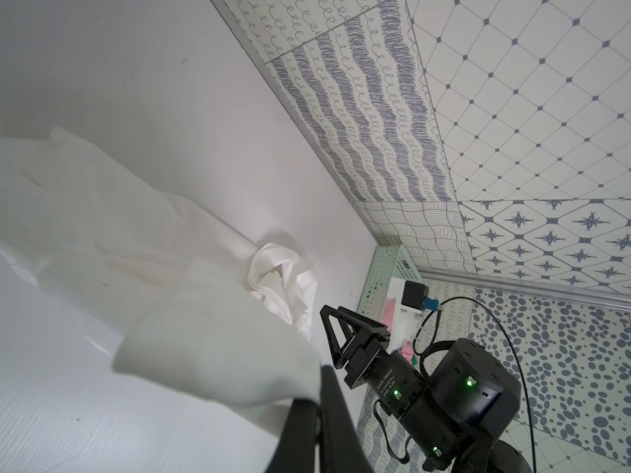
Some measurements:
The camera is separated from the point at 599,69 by 314mm.
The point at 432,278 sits 953mm from the camera.
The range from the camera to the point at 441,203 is 631mm.
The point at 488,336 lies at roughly 787mm from the camera.
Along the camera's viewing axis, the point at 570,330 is 692mm out.
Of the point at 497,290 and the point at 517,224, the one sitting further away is the point at 497,290.
